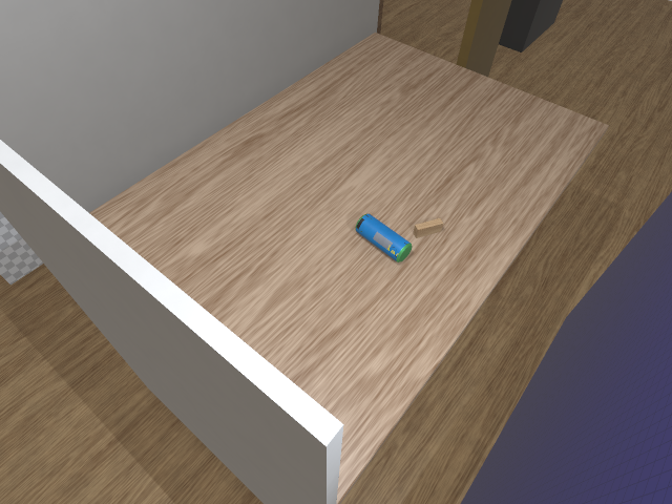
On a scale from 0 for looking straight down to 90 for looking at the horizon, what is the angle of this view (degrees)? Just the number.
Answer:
38
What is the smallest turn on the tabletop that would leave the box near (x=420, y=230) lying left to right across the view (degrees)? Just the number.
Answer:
20
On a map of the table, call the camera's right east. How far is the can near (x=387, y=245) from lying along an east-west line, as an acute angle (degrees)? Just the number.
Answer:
45
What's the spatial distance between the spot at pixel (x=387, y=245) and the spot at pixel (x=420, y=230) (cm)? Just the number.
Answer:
10.1
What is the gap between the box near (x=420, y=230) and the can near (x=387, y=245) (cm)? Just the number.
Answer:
4.5
